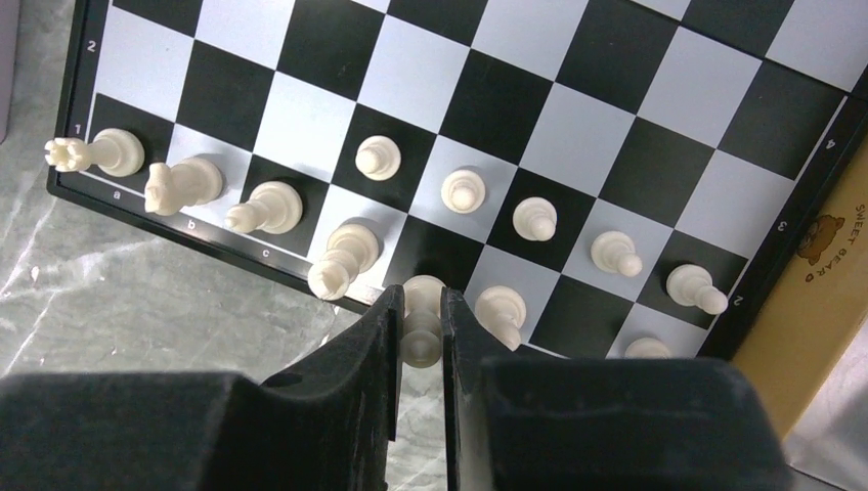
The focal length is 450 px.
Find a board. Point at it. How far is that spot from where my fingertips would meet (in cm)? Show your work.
Where the fingertips would meet: at (424, 299), depth ≈ 14.9 cm
Board: at (661, 113), depth ≈ 15.6 cm
Ahead = object depth - fingertip depth = 15.6 - 14.9 = 0.7 cm
Right of the fingertips ≈ 8.4 cm
Down from the fingertips ≈ -6.5 cm
Distance = √(ahead² + right² + down²) = √(0.7² + 8.4² + (-6.5)²) = 10.6 cm
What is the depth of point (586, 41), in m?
0.15
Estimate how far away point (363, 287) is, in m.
0.18
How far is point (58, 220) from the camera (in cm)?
19.7
